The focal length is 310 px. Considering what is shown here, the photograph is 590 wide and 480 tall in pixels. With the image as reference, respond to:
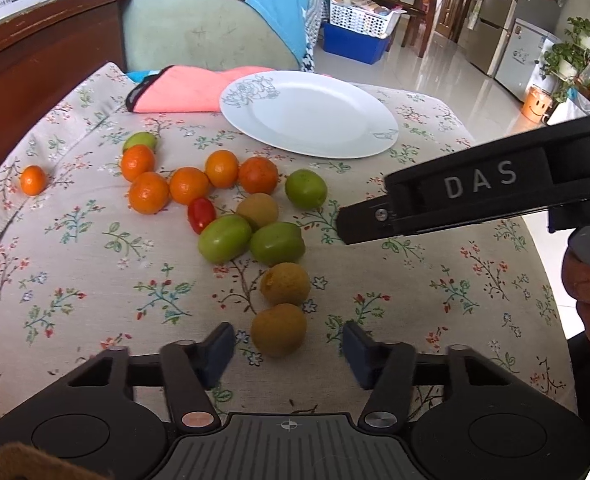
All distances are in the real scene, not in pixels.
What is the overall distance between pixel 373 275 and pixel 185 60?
1.593ft

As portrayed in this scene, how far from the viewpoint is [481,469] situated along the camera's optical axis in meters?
0.038

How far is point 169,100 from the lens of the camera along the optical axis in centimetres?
32.3

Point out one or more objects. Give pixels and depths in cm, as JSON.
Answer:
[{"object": "tablecloth", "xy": [81, 282], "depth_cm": 17.7}, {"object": "white plate", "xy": [311, 115], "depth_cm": 33.9}, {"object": "brown fruit", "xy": [278, 329], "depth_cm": 15.4}, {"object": "fruits", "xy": [202, 214], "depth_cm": 20.9}]

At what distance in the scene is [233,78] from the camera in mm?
365

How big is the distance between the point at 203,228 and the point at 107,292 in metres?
0.079

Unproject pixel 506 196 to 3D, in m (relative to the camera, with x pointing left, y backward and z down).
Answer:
(-0.060, -0.073, -0.013)

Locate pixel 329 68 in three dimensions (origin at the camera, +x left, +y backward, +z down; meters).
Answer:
(-0.185, -1.474, -0.908)

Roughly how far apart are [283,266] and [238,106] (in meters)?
0.217

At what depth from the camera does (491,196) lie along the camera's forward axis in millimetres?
77

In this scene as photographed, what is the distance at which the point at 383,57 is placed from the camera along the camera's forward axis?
181.8 centimetres

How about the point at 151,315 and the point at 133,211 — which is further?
the point at 133,211

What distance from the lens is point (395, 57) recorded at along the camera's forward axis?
1.903 meters

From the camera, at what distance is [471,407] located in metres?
0.057

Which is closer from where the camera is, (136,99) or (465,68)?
(136,99)

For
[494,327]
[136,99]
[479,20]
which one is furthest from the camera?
[479,20]

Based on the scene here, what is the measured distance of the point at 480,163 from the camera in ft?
0.251

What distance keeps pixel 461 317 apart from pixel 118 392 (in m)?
0.214
